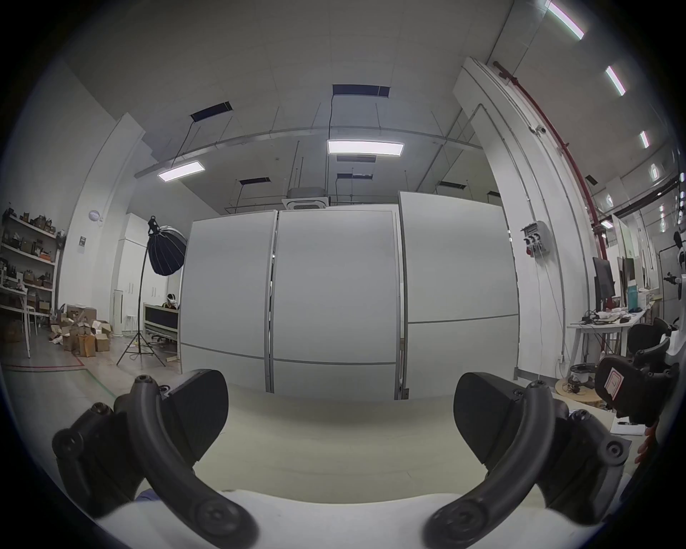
Compute the depth of the spot at (503, 369) in camera coordinates.
(A) 65 cm
(B) 135 cm

B

What's the z-distance of the spot at (361, 188) from the camera?
(A) 469 cm
(B) 730 cm
(C) 302 cm

B

I want to know how far the spot at (382, 181) is from the camera.
(A) 2930 cm
(B) 333 cm
(C) 688 cm
(D) 1419 cm

C

Estimate the distance between the camera and the spot at (205, 364).
(A) 223 cm
(B) 148 cm

B

